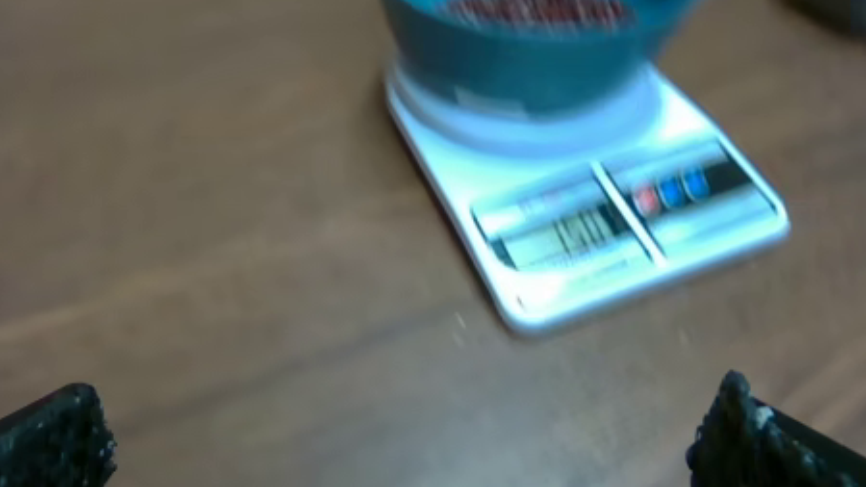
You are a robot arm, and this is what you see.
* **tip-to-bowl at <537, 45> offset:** 5.2cm right, 1.6cm up, 19.1cm forward
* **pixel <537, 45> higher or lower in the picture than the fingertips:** higher
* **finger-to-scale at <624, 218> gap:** 23.1cm
